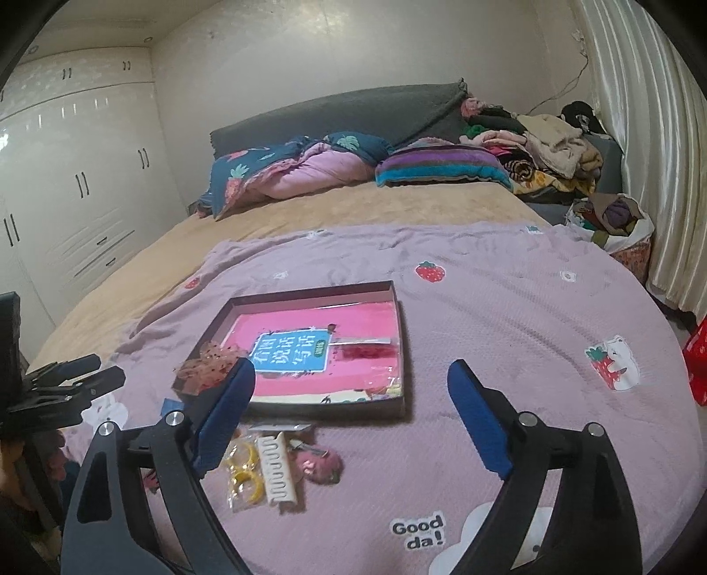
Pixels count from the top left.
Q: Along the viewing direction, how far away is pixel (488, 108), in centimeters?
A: About 142.9 centimeters.
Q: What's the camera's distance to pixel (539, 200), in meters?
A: About 1.266 meters.
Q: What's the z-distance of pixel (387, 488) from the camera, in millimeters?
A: Somewhere near 202 millimeters.
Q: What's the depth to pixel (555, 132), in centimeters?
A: Maybe 110.8 centimeters.
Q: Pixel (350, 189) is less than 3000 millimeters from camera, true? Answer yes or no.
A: yes
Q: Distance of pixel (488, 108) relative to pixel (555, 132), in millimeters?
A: My estimate is 535 millimeters.
